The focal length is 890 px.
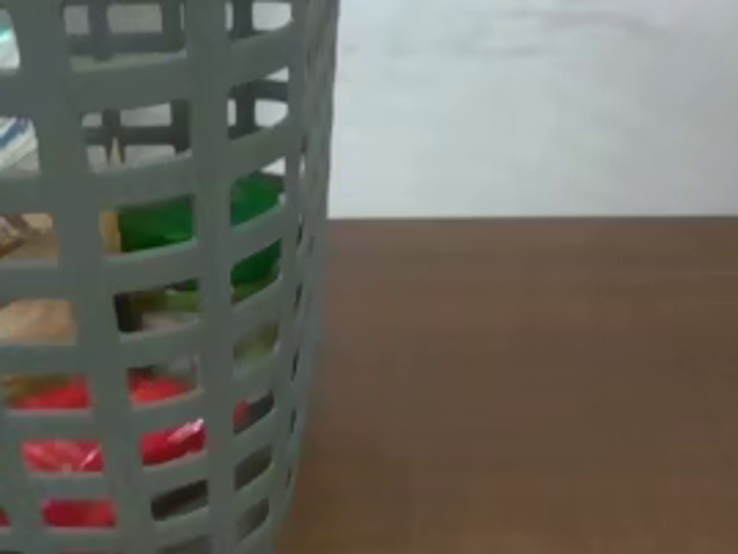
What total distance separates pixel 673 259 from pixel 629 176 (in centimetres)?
7.6

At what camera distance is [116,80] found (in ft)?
0.61

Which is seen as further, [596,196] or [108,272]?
[596,196]

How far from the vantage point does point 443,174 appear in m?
0.62

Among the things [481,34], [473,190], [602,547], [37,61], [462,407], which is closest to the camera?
[37,61]

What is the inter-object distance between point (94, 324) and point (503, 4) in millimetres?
420

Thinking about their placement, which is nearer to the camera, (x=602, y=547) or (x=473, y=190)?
(x=602, y=547)

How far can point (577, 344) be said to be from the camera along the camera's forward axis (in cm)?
47.8

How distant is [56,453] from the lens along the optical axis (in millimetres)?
250

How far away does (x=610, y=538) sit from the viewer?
0.35 metres

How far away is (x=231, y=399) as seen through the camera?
24.5cm

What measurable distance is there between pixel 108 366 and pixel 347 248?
1.215 ft

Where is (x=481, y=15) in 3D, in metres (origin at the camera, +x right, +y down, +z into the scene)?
(0.069, -0.163, 0.569)

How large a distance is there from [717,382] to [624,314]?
0.241ft

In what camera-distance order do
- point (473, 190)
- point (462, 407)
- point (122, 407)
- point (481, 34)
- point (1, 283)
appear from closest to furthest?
point (1, 283)
point (122, 407)
point (462, 407)
point (481, 34)
point (473, 190)

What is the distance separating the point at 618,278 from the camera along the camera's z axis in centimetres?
54.3

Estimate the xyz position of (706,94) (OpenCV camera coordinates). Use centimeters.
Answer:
(21.5, -11.7, 58.9)

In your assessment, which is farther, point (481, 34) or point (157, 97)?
point (481, 34)

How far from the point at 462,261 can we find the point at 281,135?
0.36 meters

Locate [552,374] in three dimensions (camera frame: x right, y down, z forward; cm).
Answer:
(9.1, 4.9, 45.1)

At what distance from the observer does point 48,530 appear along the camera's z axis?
25.5 cm

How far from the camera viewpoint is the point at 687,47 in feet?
1.89

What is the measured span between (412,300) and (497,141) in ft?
0.48
